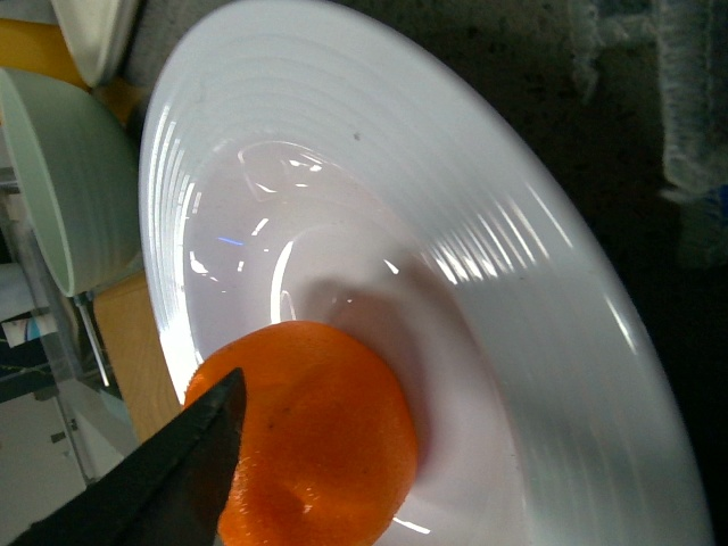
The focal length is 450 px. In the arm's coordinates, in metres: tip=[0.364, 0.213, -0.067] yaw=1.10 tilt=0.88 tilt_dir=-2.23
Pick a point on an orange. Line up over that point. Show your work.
Orange: pixel (327, 465)
Spot straight below the gripper: (461, 348)
Offset right in the image: about -0.010 m
Offset up in the image: about -0.025 m
Image right, in the arm's axes = (cos(yaw), sin(yaw)) = (cos(1.10), sin(1.10)) = (0.454, 0.891)
Image up, in the arm's axes = (-sin(yaw), cos(yaw)) = (-0.891, 0.454)
Move = offset right * image right + offset up * image up = -0.010 * (0.454, 0.891) + (-0.025) * (-0.891, 0.454) = (0.018, -0.020) m
Target = tip + move = (0.364, 0.213) + (0.018, -0.020) = (0.382, 0.193) m
Distance to move = sqrt(0.018^2 + (-0.020)^2) = 0.027 m
Lined up already (within 0.02 m)? 0.027 >= 0.02, so no
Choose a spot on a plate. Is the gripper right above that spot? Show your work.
Plate: pixel (440, 261)
Spot straight below the gripper: (461, 348)
Offset right in the image: about 0.010 m, ignoring height (the point only appears left of the landing spot because of the viewpoint)
Offset up in the image: about 0.031 m
Image right, in the arm's axes = (cos(yaw), sin(yaw)) = (cos(1.10), sin(1.10)) = (0.454, 0.891)
Image up, in the arm's axes = (-sin(yaw), cos(yaw)) = (-0.891, 0.454)
Move = offset right * image right + offset up * image up = 0.010 * (0.454, 0.891) + 0.031 * (-0.891, 0.454) = (-0.023, 0.023) m
Target = tip + move = (0.364, 0.213) + (-0.023, 0.023) = (0.341, 0.236) m
Distance to move = sqrt((-0.023)^2 + 0.023^2) = 0.033 m
Lined up (within 0.02 m)? 0.033 >= 0.02, so no
